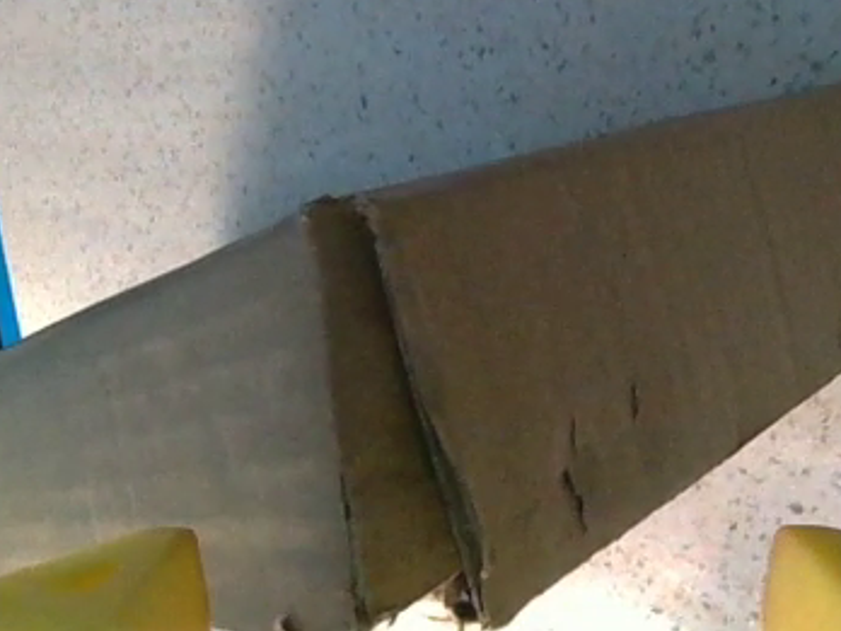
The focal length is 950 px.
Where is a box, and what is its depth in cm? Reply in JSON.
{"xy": [470, 371], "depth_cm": 11.3}
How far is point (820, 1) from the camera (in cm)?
22.3
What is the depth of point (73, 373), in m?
0.167
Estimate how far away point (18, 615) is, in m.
0.073
